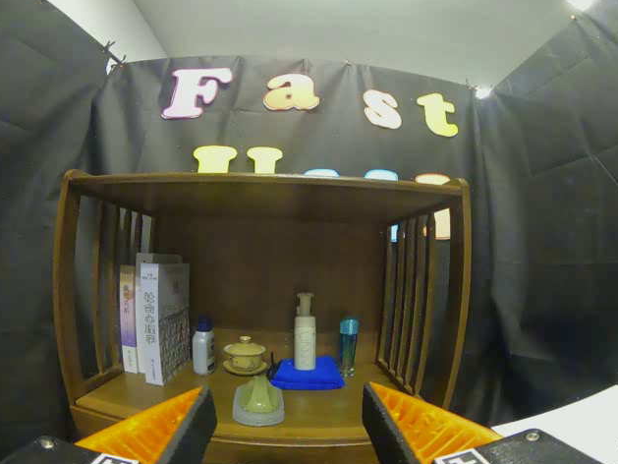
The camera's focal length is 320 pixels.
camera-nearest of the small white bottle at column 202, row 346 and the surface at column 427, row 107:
small white bottle at column 202, row 346
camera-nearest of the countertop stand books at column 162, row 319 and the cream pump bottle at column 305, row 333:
countertop stand books
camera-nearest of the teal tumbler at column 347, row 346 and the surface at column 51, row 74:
teal tumbler at column 347, row 346
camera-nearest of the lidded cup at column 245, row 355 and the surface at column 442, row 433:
surface at column 442, row 433
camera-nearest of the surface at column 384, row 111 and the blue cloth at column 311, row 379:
blue cloth at column 311, row 379
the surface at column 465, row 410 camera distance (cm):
101
